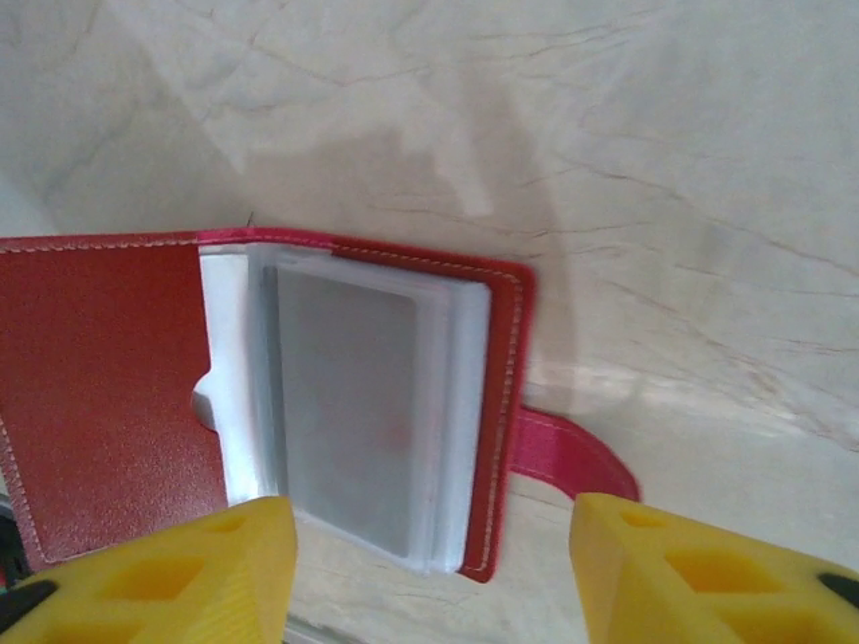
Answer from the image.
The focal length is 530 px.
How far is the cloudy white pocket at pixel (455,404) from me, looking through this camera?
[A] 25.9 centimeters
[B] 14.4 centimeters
B
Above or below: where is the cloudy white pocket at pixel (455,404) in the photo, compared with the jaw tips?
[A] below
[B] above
B
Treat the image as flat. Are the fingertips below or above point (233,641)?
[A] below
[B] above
B
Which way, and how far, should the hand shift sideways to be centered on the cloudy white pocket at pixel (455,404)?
0.7 centimeters to the right
